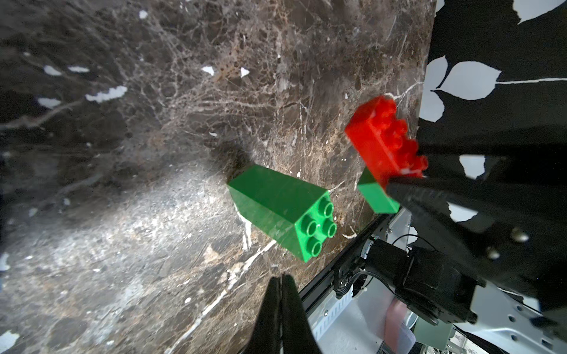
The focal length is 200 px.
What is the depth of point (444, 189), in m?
0.101
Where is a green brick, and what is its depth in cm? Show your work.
Position in the image: (375, 196)
Opposite edges: (360, 178), (391, 213)
Span in pixels = sqrt((391 - 360)**2 + (213 - 178)**2) = 47 px
Physical span ~ 3.4 cm
Depth = focal length * physical span / span in pixels = 200 * 3.4 / 47 = 14.5 cm
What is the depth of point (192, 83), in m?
0.130
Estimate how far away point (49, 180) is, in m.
0.096
